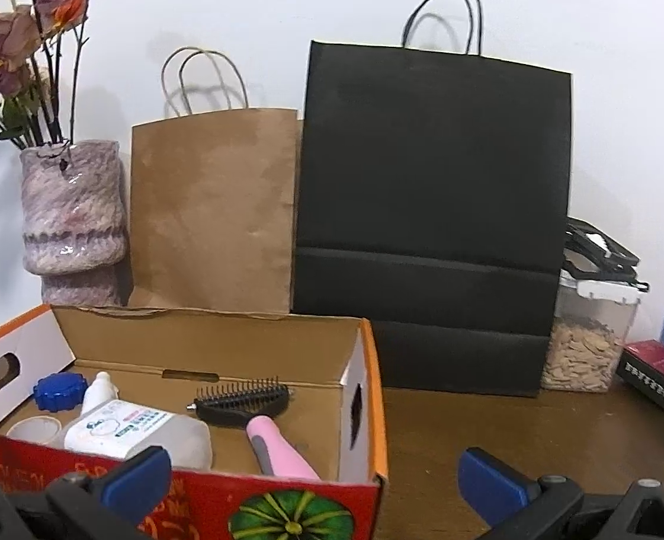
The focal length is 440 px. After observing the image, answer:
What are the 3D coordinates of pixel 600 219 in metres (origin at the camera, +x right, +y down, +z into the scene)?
(0.333, -0.076, 0.475)

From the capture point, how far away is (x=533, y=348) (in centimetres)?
39.2

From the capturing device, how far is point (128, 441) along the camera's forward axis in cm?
21.7

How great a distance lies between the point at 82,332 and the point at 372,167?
32.8 cm

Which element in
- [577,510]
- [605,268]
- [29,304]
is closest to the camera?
[577,510]

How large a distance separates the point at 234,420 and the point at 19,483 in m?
0.17

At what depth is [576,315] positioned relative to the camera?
397 millimetres

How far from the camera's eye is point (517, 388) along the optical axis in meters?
0.40

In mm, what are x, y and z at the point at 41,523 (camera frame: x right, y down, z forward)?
(-59, 48, 63)

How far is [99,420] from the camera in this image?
0.24 metres

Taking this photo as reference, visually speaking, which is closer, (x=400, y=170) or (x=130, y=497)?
(x=130, y=497)

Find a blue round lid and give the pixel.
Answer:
(60, 390)

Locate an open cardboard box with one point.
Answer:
(209,326)

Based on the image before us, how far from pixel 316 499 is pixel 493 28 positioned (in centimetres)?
51.5

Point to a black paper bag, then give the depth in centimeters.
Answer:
(433,214), 38.7 centimeters

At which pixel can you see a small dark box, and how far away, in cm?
(661, 374), 38.3 cm

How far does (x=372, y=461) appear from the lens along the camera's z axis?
18.5 centimetres

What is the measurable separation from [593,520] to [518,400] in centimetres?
35.2

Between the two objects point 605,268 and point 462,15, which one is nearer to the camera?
point 605,268

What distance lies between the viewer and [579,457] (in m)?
0.29

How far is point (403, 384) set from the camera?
40.9 cm

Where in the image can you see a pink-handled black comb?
[255,410]

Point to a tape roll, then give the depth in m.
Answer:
[34,429], 0.254 m
